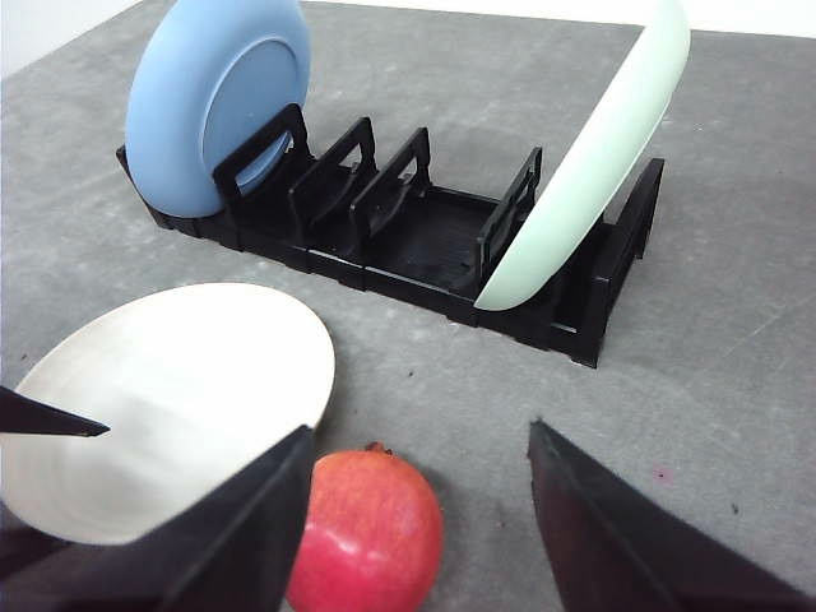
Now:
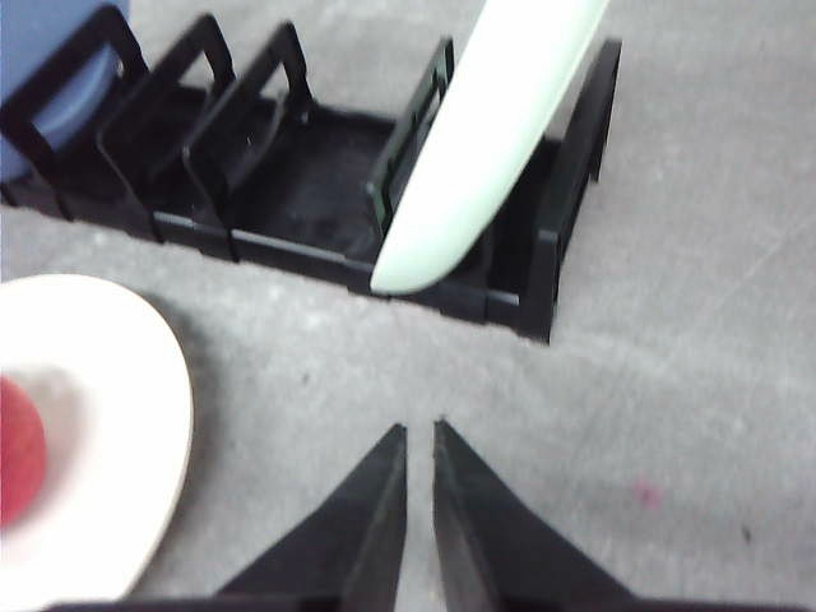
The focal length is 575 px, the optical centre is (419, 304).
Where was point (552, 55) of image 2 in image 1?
[613, 161]
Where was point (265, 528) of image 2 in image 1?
hidden
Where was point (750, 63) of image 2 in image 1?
[768, 184]
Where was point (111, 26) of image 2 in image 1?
[292, 118]
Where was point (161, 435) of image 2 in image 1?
[305, 400]
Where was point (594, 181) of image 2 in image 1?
[639, 258]
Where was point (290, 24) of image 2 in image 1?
[425, 130]
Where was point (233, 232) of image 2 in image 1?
[367, 268]
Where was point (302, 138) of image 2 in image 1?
[417, 208]
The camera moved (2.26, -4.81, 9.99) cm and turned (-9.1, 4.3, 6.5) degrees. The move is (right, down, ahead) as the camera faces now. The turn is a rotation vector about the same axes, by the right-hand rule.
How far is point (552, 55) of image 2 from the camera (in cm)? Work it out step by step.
In image 1: (613, 161)
Lens distortion: small
With the camera's turn undone = (613, 161) rotated by (9.1, -4.3, -6.5) degrees = (552, 44)
Disparity in y = 44 - 55 = -11 px
Pixels from centre = 44 - 304 = -260 px
Depth = (focal length * move down - pixels from centre * move ahead) / disparity = (575 * (-4.81) - (-260) * 9.99) / (-11) = (-2765.75 - (-2597.4)) / (-11) = -168.35 / (-11) = 15.3 cm
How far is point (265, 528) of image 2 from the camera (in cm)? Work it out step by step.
In image 1: hidden, so can't triangulate
Depth by eye ≈ 24.3 cm
